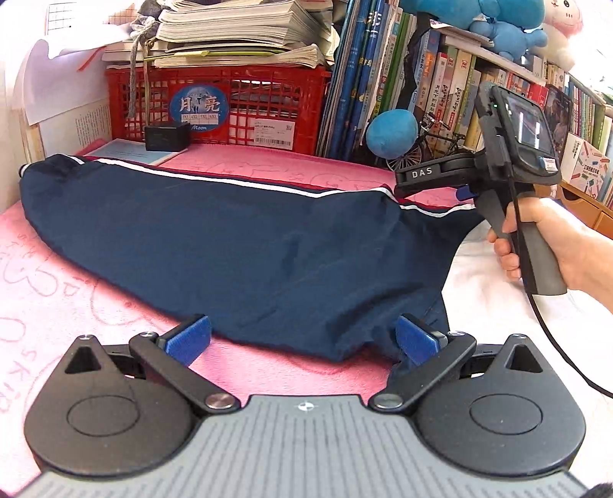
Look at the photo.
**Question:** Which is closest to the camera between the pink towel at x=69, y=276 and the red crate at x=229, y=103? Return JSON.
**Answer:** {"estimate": "pink towel"}

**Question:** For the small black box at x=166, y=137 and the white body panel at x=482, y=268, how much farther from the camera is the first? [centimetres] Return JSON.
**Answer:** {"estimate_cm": 13}

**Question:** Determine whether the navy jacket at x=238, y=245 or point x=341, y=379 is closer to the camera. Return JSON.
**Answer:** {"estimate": "point x=341, y=379"}

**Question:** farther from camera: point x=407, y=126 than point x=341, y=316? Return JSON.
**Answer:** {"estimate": true}

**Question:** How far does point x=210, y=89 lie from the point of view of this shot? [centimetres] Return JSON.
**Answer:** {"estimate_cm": 36}

